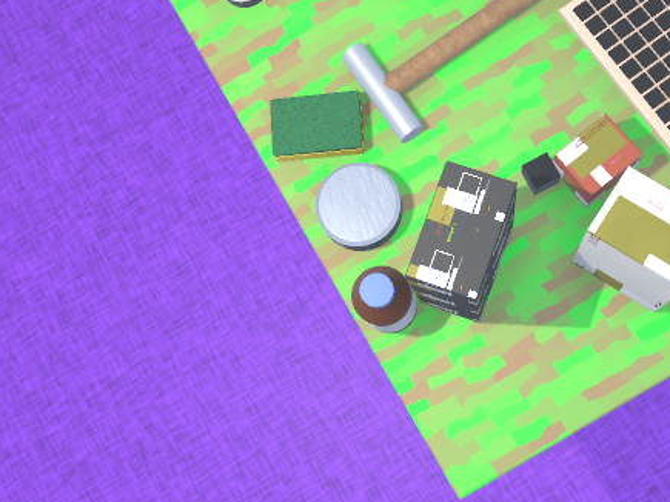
<question>Let me check the distance from the surface at (367, 163) to the can at (359, 207). I need it in inches. Digits only.</question>
<answer>1.8</answer>
<question>Say the depth of the can at (359, 207). I need it in inches. Digits only.</question>
<answer>38.4</answer>
<question>how far away is the surface at (615, 167) from the camera in this shot
I need it in inches. Digits only.</question>
<answer>36.4</answer>
